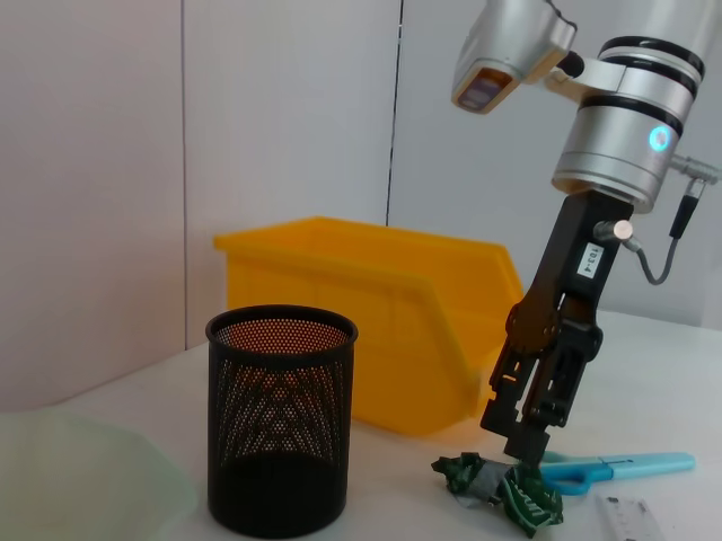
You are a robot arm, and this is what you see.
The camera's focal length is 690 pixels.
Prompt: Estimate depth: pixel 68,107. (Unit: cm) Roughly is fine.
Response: It's 47cm away.

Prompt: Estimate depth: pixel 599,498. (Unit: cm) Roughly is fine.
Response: It's 41cm away.

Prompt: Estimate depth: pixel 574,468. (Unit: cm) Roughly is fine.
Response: It's 42cm away.

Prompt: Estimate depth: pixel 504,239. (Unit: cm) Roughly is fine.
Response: It's 88cm away.

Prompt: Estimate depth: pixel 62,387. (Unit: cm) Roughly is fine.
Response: It's 50cm away.

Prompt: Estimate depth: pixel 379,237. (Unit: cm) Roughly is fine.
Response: It's 60cm away.

